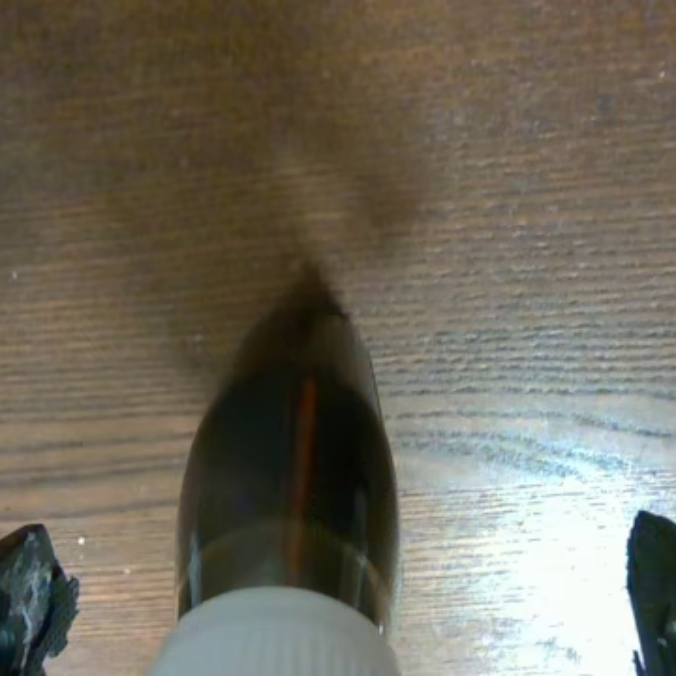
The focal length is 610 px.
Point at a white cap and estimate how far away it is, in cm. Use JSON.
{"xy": [267, 629], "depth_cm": 5.7}
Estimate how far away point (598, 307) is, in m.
0.15
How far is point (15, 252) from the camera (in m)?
0.15
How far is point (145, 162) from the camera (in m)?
0.14
